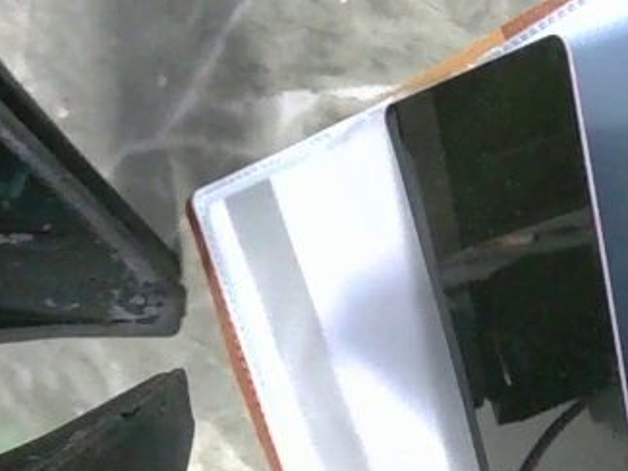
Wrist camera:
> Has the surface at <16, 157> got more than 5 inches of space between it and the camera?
yes
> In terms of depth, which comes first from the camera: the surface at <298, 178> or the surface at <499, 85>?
the surface at <499, 85>
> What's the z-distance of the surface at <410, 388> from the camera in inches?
6.2 inches
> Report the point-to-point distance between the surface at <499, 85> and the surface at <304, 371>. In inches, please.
3.2 inches
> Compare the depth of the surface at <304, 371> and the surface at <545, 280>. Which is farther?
the surface at <304, 371>
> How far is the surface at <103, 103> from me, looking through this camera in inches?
9.7 inches
